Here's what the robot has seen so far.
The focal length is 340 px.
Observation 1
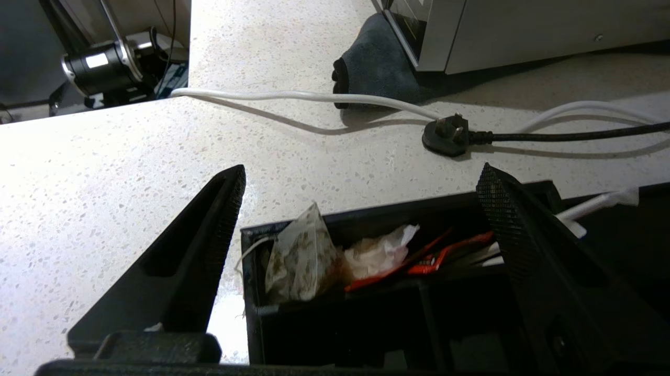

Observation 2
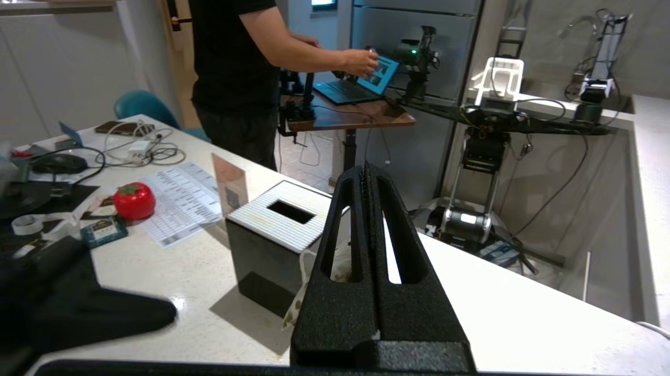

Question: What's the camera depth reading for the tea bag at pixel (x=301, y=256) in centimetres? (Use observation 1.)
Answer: 15.2

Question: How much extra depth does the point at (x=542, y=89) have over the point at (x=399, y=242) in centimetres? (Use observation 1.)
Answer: 18.5

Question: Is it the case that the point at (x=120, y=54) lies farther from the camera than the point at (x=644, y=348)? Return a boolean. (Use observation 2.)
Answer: true

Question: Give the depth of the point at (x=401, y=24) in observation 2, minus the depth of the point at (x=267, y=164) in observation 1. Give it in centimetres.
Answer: 127.2

